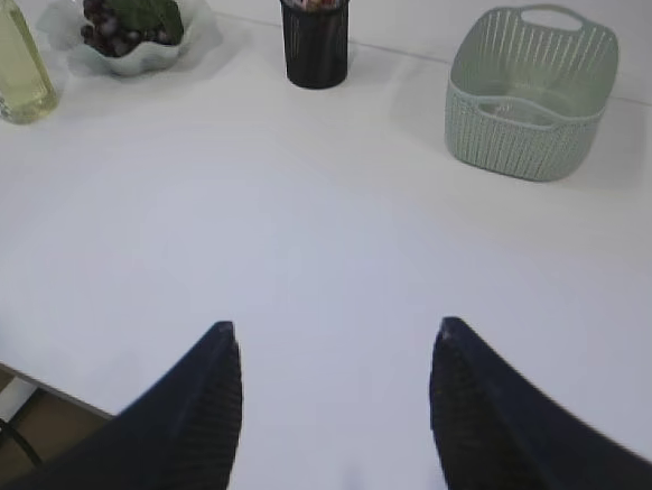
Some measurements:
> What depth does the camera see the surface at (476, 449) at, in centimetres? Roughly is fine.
Roughly 9 centimetres
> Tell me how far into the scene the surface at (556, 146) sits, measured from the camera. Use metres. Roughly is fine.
Roughly 0.52 metres
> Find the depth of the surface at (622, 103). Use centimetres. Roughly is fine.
Roughly 65 centimetres
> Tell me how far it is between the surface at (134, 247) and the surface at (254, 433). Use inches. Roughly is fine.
Roughly 8 inches
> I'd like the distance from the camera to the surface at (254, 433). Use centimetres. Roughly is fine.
Roughly 40 centimetres
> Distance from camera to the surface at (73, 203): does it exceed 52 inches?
No
